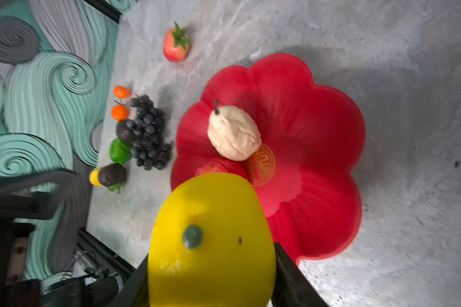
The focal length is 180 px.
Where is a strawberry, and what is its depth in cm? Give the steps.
Position in the image: (176, 48)
Opposite edges: (164, 41), (190, 44)
Size in the image = √((190 − 164)² + (44 − 41)²) = 26 px
True size ≈ 5.5 cm
Depth = focal length × true size / size in the image = 180 × 5.5 / 26 = 38.1 cm
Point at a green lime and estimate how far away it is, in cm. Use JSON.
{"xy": [119, 151], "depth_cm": 45.2}
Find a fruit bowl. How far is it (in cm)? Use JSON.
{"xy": [315, 124], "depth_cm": 21.1}
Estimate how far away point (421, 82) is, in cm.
17.9
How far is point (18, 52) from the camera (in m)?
0.505
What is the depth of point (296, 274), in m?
0.064
